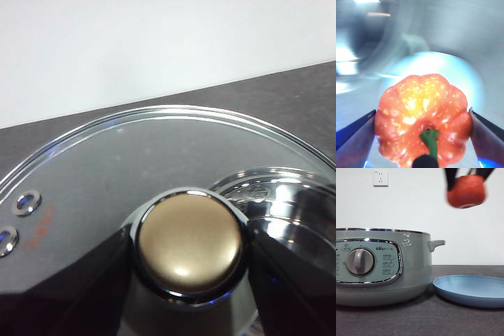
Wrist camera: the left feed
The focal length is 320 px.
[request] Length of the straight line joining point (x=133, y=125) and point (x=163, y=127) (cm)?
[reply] 2.1 centimetres.
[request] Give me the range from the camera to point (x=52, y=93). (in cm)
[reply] 76.8 centimetres.
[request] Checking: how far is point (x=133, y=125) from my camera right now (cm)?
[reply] 22.2 centimetres.
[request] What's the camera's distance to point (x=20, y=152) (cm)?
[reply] 74.6 centimetres.
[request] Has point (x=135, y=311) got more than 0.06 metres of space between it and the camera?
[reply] Yep.
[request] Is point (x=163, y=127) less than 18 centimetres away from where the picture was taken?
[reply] Nope.
